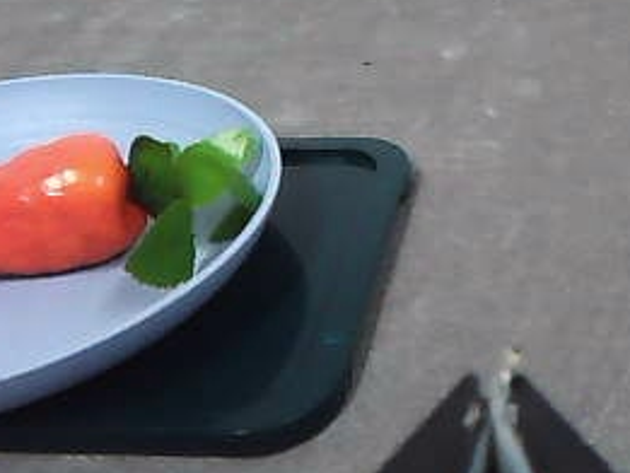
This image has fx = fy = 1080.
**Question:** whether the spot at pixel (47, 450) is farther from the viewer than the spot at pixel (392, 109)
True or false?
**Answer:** False.

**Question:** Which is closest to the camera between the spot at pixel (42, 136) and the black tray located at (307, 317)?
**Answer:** black tray located at (307, 317)

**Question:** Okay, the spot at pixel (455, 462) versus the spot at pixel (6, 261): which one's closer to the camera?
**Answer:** spot at pixel (455, 462)

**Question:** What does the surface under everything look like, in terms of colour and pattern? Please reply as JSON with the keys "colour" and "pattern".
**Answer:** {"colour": "grey", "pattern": "mottled with a few small specks"}

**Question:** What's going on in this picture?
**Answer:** A pale bluish dish holding an orange-red pepper-like item with green leafy pieces rests on a dark tray on a grey surface, with the dark tips of a gripper at the bottom edge.

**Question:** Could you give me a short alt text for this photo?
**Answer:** A shiny orange-red pepper with a green top lies in a pale dish on a dark tray.

